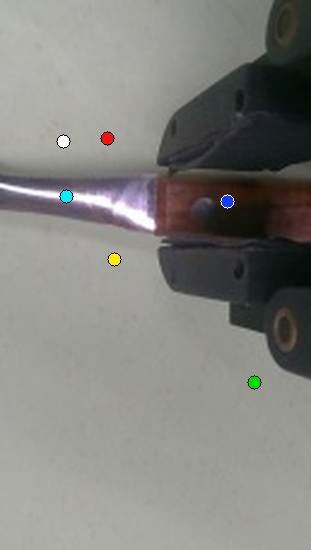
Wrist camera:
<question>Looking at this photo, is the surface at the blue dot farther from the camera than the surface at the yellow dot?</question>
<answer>No</answer>
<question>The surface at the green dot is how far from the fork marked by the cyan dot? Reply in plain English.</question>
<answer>Just about 66 mm.</answer>
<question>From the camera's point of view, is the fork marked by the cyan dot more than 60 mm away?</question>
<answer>Yes</answer>
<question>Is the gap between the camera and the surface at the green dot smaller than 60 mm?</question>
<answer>No</answer>
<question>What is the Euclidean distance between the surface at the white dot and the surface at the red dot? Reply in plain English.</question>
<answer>That's roughly 10 mm.</answer>
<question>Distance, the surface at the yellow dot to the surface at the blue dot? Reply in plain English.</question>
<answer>roughly 41 mm</answer>
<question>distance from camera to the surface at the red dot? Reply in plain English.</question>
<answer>120 mm or so.</answer>
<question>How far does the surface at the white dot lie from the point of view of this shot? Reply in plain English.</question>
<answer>121 mm, roughly.</answer>
